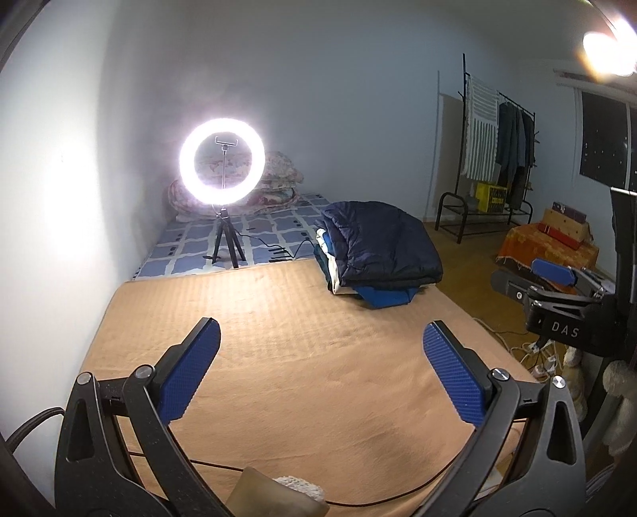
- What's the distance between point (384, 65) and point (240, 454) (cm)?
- In the real scene, point (384, 65) and point (240, 454) are separated by 232.9 cm, point to point.
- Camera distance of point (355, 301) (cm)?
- From the lens, point (355, 301) is about 63.3 cm away.
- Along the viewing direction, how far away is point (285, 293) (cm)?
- Point (285, 293) lies at roughly 65.9 cm from the camera.
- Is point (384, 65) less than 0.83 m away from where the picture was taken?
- no
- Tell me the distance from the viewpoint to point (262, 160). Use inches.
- In this image, the depth of point (262, 160) is roughly 27.9 in.
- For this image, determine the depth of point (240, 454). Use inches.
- Measured from the camera, point (240, 454) is 10.4 in away.
